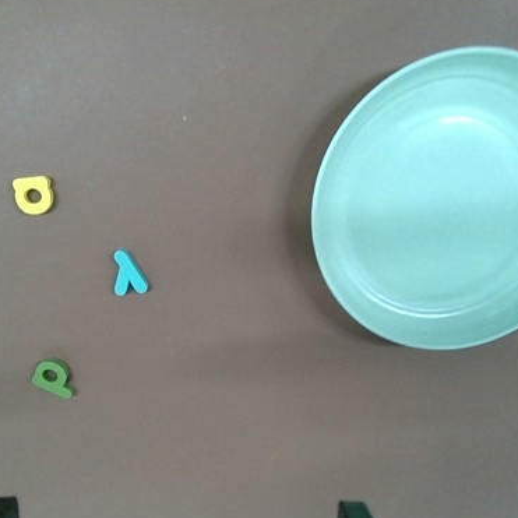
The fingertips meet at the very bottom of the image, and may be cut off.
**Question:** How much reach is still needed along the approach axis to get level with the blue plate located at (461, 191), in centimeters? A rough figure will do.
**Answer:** 22 cm

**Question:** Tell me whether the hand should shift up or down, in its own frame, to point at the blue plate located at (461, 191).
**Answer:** up

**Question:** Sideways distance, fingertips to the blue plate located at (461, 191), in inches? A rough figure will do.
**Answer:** right: 7 in

